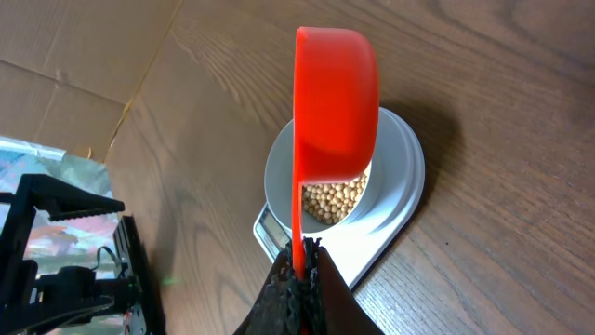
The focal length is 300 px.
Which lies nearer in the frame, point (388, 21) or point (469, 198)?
point (469, 198)

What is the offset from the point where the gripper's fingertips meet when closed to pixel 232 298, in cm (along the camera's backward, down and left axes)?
(-32.6, 15.1, 8.6)

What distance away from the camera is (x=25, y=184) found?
0.277 metres

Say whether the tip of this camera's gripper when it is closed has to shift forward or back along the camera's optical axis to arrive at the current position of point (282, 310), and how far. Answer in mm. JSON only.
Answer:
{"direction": "back", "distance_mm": 29}

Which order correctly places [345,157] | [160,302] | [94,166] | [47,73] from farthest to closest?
[94,166] > [47,73] > [160,302] > [345,157]

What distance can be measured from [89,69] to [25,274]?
0.713m

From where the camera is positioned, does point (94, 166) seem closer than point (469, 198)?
No

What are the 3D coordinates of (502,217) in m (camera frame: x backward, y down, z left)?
(-0.239, 0.041, -0.166)

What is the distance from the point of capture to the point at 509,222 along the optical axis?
23.5cm

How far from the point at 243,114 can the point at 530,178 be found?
0.399 m

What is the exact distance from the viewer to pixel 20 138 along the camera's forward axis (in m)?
0.824

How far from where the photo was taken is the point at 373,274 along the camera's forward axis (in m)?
0.297

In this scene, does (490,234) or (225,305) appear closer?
(490,234)

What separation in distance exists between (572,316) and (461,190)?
0.109 meters

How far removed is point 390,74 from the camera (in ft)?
1.116

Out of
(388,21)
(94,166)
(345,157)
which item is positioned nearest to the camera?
(345,157)

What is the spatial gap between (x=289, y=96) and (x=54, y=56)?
701 mm

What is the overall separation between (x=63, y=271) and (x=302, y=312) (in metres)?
0.589

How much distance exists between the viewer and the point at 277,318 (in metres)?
0.063

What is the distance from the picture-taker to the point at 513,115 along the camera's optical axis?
0.822 ft

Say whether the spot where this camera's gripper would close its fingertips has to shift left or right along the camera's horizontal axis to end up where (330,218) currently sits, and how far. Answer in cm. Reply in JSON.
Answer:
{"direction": "right", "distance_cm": 3.5}

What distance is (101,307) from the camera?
27.5 centimetres

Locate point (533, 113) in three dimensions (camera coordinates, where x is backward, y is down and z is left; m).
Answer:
(-0.242, -0.043, -0.194)

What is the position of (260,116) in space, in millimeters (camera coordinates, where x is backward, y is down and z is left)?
(-478, -77, 53)

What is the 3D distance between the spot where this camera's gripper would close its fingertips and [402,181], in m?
0.193

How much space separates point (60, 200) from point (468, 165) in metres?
0.388

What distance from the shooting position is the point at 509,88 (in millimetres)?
258
